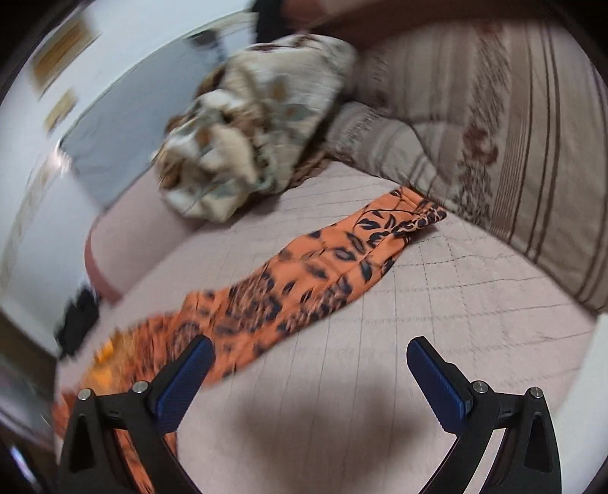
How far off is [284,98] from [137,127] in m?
0.479

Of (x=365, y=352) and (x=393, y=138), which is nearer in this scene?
(x=365, y=352)

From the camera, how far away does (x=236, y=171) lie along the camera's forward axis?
351 mm

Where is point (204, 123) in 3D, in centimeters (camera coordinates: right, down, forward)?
(-18.6, -25.6, 33.4)

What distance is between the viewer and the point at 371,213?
0.938 ft

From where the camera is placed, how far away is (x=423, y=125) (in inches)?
10.83

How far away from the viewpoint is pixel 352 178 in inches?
14.21

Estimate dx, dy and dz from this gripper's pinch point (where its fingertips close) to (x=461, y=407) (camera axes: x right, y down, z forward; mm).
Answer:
(48, 9, -76)

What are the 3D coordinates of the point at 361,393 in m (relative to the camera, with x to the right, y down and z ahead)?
(0.044, 0.105, 0.169)

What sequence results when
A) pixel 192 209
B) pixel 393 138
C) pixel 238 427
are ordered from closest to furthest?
pixel 238 427 < pixel 393 138 < pixel 192 209

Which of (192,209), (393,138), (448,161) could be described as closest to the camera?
(448,161)

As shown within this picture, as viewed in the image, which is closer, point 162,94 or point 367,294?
point 367,294

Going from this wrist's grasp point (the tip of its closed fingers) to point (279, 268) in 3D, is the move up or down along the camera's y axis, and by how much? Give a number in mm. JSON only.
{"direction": "up", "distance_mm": 34}

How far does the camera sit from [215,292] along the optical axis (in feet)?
1.035

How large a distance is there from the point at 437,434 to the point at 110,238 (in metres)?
0.753

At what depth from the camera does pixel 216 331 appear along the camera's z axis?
27.4 cm

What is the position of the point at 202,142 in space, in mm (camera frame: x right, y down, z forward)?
(-188, -221, 347)

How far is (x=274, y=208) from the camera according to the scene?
0.397 metres

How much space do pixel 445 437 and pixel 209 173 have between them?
1.695 feet

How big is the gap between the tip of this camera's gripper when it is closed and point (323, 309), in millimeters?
106

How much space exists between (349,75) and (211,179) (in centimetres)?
37.7

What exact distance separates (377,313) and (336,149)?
330 mm

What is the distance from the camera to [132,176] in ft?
1.688

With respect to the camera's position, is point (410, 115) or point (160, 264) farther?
point (160, 264)

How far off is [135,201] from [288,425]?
61.1 cm

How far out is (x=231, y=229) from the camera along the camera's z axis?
417 millimetres

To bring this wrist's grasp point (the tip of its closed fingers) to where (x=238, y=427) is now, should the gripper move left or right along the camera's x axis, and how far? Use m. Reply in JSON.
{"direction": "left", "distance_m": 0.069}
